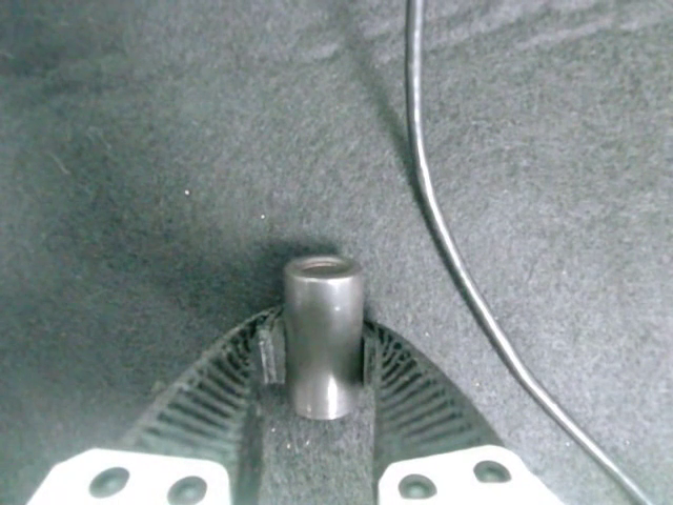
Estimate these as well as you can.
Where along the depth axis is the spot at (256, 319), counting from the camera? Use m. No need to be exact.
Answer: 0.12 metres
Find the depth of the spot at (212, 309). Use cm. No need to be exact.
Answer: 13 centimetres
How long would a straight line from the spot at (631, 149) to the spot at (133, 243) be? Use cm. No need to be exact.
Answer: 13 centimetres
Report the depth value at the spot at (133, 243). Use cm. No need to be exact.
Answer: 13 centimetres
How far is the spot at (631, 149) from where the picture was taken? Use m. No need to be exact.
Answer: 0.12 metres
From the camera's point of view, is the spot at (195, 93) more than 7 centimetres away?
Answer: Yes
